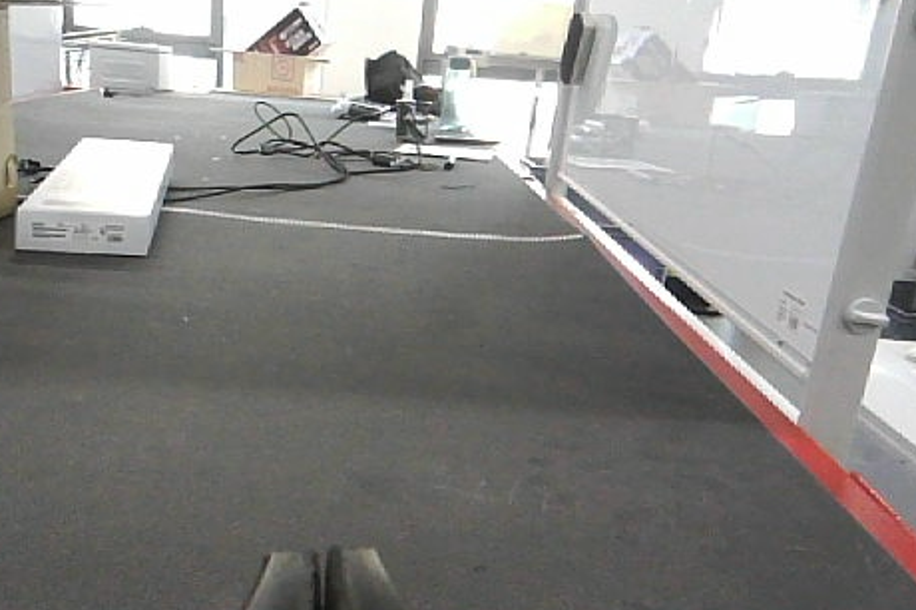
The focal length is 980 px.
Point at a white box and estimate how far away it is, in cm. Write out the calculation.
Location: (96, 208)
Endpoints: (34, 192), (161, 200)
Size in pixels = √((161 - 34)² + (200 - 192)²) = 127 px
Physical size ≈ 14.4 cm
Distance from the camera = focal length · physical size / size in pixels = 980 · 14.4 / 127 = 111.1 cm
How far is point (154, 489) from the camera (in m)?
0.56
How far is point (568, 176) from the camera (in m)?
1.78
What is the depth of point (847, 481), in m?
0.65
